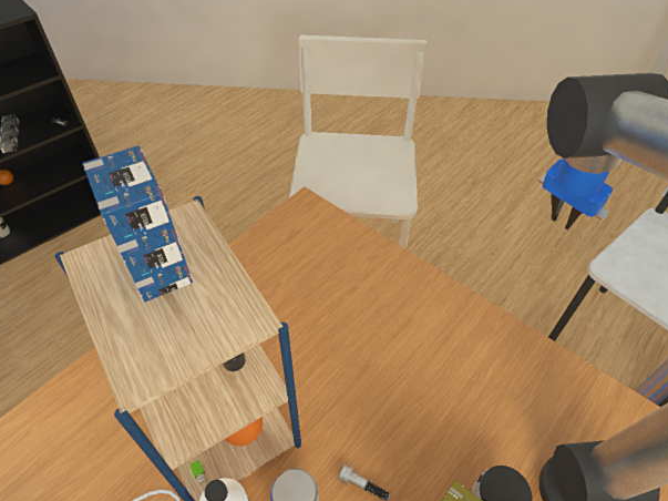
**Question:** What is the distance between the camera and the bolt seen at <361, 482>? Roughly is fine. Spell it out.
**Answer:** Eighty-eight centimetres.

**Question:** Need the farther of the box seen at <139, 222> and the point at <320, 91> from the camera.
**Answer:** The point at <320, 91>.

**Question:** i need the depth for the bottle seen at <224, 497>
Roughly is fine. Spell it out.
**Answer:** Sixty-nine centimetres.

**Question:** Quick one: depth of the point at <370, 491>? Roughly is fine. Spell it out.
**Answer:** Eighty-eight centimetres.

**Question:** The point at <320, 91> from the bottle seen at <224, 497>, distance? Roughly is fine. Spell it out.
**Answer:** One hundred forty-five centimetres.

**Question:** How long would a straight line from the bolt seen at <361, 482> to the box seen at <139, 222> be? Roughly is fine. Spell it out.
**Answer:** Sixty centimetres.

